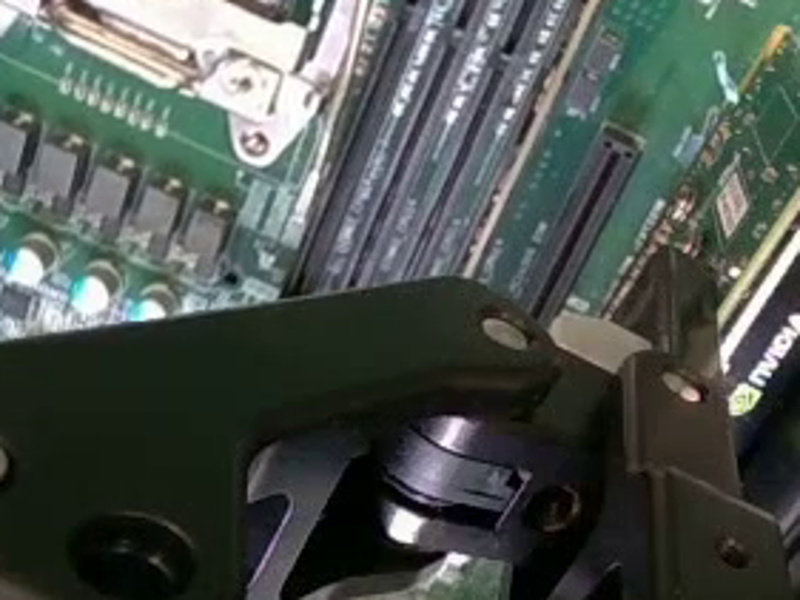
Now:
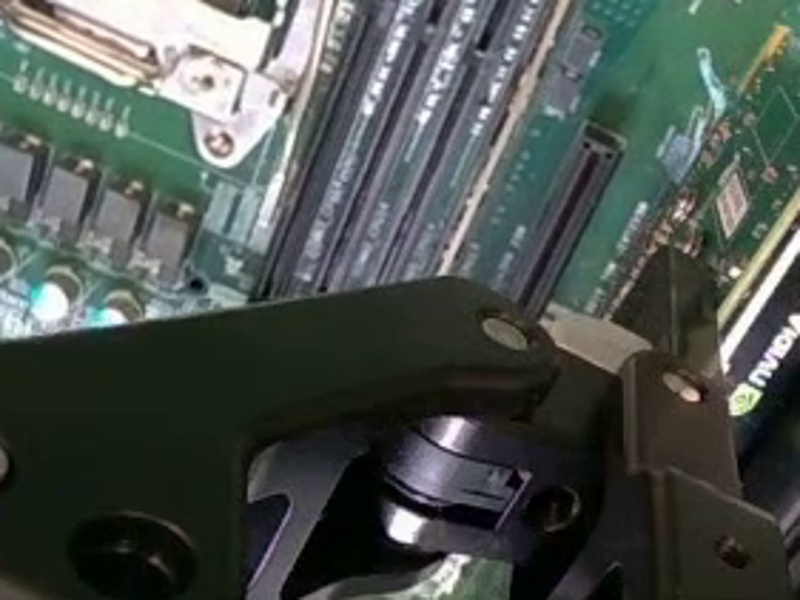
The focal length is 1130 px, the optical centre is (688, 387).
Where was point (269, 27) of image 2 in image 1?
[304, 31]
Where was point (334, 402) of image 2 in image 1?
on the gripper
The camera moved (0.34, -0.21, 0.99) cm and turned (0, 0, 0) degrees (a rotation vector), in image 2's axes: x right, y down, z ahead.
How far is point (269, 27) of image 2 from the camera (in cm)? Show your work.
In image 1: (304, 31)
Lens distortion: small
Corrected for the turn = (304, 31) rotated by (0, 0, 0) degrees = (304, 31)
Disparity in x = 304 - 269 = 35 px
Pixels from centre = 304 - 688 = -384 px
Depth = (focal length * move right - pixels from centre * move ahead) / disparity = (1130 * 0.34 - (-384) * 0.99) / 35 = (384.2 - (-380.16)) / 35 = 764.36 / 35 = 21.8 cm
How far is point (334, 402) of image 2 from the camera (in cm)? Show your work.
In image 1: it moves with the camera, so can't triangulate
Depth by eye ≈ 9.0 cm
